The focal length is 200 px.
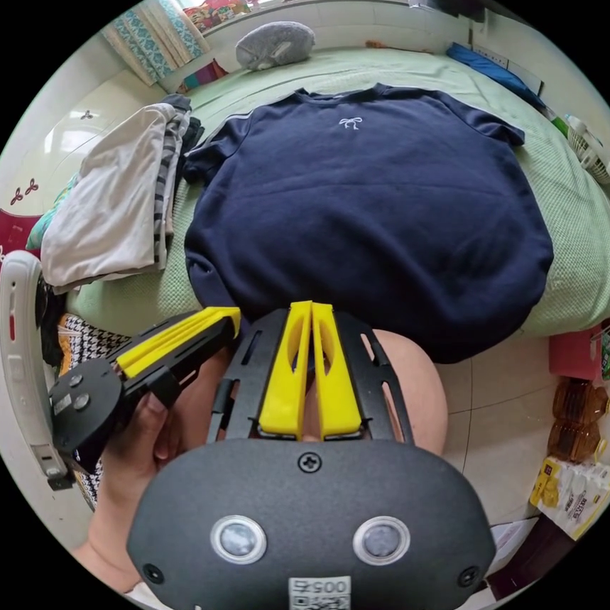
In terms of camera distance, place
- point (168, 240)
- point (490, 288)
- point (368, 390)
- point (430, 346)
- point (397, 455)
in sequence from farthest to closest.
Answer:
point (168, 240), point (430, 346), point (490, 288), point (368, 390), point (397, 455)

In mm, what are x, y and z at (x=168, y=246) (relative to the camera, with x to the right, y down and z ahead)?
(-229, -99, 280)

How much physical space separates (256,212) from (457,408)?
2.533 feet

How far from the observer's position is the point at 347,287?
0.19 m

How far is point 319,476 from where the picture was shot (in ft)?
0.13

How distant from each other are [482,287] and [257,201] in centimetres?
27.8

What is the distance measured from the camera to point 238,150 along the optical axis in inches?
10.97

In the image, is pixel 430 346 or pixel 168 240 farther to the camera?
pixel 168 240

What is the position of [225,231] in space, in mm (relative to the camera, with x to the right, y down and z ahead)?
(-101, -93, 231)

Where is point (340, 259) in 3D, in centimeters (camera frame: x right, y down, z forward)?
(3.4, -4.5, 18.8)

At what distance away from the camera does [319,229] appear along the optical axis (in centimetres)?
19.6

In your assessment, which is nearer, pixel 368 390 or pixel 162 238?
pixel 368 390

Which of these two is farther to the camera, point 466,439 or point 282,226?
point 466,439

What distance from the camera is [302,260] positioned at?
19.8 cm

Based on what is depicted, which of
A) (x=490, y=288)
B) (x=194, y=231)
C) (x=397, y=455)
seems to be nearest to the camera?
(x=397, y=455)

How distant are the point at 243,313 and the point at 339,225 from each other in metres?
0.14

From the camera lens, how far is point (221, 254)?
0.745ft

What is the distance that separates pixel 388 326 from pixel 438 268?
0.08m

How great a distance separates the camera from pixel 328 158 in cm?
22.4

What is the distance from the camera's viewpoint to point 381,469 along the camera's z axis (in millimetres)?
40

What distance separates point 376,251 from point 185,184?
0.37m

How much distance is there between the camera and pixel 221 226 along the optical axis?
0.23m

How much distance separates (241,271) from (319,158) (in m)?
0.19
